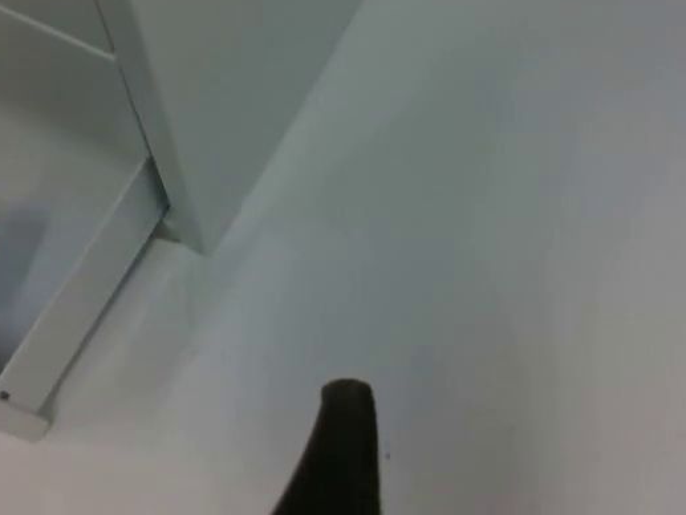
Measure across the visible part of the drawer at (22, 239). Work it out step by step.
Actual size ~ 18.8 cm
Edges: (22, 19), (22, 436)
Apparent size = 436 - 19 = 417 px
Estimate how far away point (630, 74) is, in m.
0.495
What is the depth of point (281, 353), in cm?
41.8
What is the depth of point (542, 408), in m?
0.403
